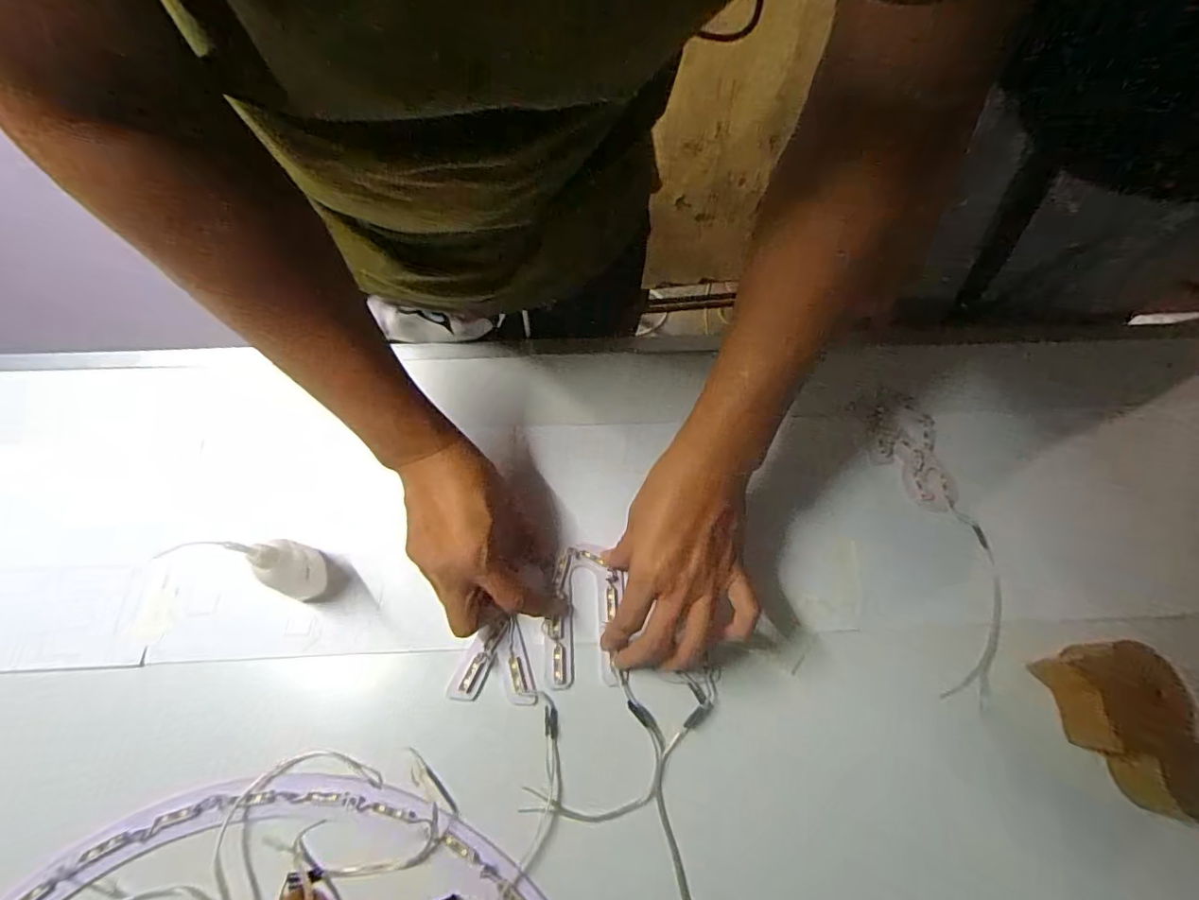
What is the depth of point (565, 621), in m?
0.42
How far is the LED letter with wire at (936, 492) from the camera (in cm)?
46.4
